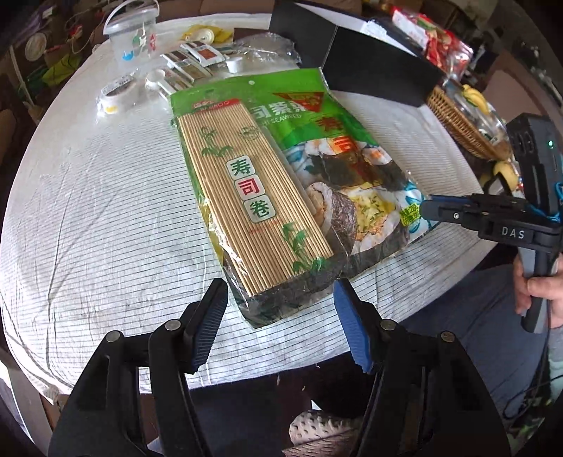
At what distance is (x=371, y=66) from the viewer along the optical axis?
9.45 inches

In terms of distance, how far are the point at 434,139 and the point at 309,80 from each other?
0.873ft

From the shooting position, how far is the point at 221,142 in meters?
0.192

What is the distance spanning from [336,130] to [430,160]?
0.198 m

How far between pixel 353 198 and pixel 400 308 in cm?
12.2

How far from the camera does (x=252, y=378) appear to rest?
143 mm

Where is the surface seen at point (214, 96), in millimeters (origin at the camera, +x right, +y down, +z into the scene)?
(-78, -156, 217)

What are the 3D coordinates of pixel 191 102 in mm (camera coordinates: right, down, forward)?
(-103, -145, 208)

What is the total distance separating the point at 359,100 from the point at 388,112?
0.058m

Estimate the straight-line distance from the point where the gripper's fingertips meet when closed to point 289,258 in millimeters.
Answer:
35

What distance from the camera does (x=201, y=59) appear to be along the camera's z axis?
252mm

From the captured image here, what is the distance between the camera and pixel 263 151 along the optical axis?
195 mm

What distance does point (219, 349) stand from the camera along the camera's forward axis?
0.147m

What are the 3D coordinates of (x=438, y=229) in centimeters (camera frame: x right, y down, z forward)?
(21.0, 0.4, 23.3)

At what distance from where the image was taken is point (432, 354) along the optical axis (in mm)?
55

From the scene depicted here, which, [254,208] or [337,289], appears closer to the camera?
[337,289]

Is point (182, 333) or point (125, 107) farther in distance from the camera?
point (125, 107)

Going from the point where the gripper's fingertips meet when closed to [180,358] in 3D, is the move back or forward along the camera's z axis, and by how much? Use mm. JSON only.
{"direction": "back", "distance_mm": 72}

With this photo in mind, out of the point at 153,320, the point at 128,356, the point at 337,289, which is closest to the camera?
the point at 128,356

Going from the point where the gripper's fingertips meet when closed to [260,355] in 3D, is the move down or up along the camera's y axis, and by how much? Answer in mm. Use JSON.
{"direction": "down", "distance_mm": 68}

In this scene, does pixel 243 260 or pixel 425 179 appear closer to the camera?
pixel 243 260

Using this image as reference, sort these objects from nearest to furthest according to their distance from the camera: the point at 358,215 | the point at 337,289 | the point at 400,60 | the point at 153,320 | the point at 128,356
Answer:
the point at 128,356, the point at 337,289, the point at 153,320, the point at 358,215, the point at 400,60

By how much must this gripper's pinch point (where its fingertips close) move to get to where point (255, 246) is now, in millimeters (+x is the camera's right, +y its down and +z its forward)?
(-18, -20, 31)

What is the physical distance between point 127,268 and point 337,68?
352 millimetres

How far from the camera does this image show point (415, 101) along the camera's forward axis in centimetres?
32.1

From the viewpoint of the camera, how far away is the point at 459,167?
305 mm

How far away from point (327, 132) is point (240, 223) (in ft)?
0.448
